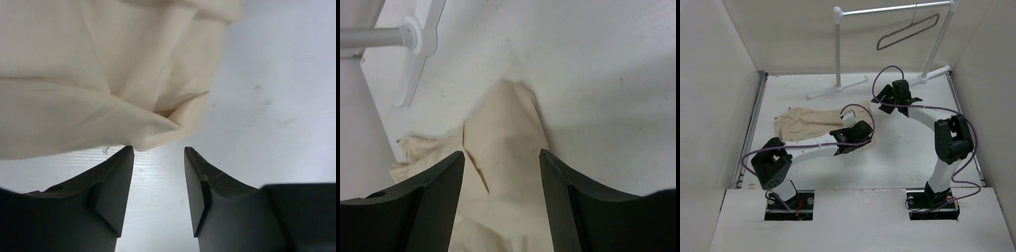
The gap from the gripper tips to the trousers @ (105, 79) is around 97 mm.
